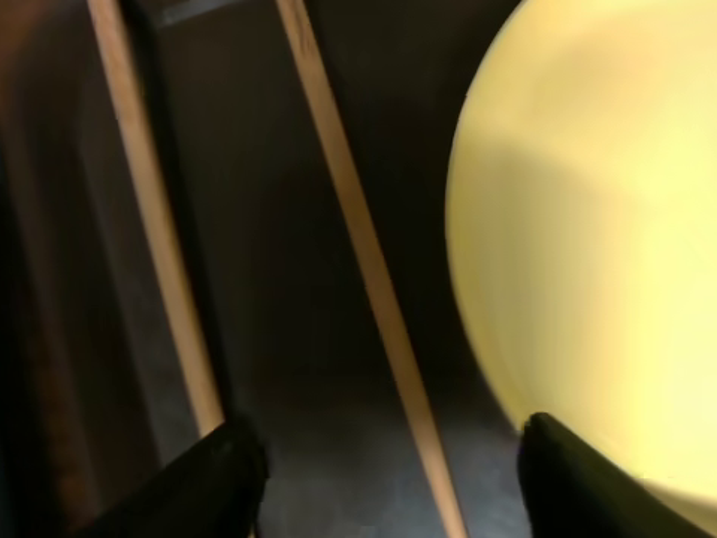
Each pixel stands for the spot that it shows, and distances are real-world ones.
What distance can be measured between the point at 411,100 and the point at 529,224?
0.052 m

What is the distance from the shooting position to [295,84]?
0.154m

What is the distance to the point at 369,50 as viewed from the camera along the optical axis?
15.2 cm

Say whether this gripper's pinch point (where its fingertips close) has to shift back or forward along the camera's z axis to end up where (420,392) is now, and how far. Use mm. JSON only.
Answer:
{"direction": "forward", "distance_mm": 43}

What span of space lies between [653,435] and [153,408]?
0.144 m

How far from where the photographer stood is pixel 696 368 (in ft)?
0.430

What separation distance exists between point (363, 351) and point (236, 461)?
0.064 m

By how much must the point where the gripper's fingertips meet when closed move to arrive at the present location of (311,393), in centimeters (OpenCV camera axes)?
(-1.8, 0.3, 4.8)

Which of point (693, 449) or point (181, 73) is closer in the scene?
point (693, 449)

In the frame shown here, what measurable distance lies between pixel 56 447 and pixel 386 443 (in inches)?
3.79

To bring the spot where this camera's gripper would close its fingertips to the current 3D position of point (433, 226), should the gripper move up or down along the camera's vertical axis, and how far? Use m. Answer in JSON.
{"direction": "up", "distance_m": 0.047}

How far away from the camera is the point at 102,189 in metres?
0.157

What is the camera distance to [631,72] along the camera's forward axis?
140 mm

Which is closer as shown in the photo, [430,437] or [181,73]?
[430,437]

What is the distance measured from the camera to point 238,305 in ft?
0.487

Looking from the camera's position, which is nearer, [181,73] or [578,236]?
[578,236]

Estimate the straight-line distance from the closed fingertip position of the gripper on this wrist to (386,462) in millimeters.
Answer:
49

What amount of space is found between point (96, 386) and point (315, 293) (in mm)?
72

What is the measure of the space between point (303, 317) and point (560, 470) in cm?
8.9

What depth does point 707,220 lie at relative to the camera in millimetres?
135

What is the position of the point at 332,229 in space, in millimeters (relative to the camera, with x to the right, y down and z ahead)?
(-8, -12, 148)

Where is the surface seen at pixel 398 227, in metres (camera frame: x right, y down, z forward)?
(0.012, -0.012, 0.145)

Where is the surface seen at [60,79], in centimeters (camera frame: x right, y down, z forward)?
(-9.8, -6.2, 16.4)

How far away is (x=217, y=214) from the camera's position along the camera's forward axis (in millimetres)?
152

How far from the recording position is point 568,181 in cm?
14.0
